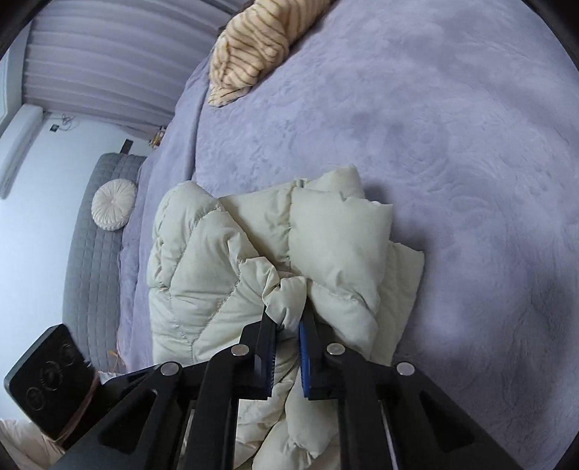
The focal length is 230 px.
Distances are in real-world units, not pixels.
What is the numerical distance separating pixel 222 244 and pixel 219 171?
0.771 ft

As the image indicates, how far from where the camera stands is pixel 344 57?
177mm

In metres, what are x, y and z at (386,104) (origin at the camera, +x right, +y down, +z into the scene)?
(0.080, -0.108, 0.154)

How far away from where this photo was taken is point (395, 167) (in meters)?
0.149

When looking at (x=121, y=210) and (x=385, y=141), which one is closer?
(x=385, y=141)

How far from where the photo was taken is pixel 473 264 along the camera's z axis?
0.105 m

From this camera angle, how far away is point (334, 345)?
79mm

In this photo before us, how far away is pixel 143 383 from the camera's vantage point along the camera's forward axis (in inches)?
2.08

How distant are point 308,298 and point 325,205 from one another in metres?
0.048

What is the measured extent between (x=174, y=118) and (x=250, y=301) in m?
1.062

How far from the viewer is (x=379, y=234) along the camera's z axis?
0.334 ft

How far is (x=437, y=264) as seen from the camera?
12.2cm

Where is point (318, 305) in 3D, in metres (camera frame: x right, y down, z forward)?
(0.013, 0.033, 0.104)

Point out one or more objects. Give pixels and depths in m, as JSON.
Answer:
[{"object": "jacket", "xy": [217, 277], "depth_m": 0.119}, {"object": "round cushion", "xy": [115, 205], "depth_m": 1.240}]

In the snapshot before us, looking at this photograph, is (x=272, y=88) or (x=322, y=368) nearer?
(x=322, y=368)

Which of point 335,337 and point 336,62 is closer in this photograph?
point 335,337

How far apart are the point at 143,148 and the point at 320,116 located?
2433 mm

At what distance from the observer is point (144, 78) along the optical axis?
1.247 m
